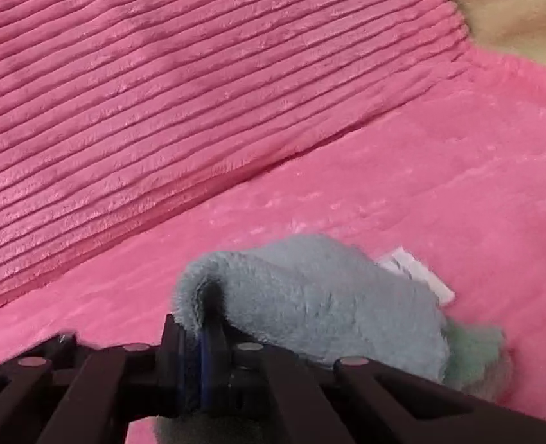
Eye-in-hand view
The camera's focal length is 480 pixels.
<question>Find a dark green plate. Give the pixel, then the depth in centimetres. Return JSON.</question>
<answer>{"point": null, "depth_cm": null}</answer>
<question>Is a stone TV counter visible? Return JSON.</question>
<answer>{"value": false}</answer>
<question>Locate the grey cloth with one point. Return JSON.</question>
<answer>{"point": [310, 306]}</answer>
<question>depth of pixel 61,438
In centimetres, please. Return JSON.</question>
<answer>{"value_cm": 5.8}</answer>
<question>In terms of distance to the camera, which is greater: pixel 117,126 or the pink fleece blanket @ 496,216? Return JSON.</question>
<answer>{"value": "pixel 117,126"}</answer>
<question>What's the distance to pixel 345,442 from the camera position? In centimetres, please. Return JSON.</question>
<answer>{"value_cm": 6.3}</answer>
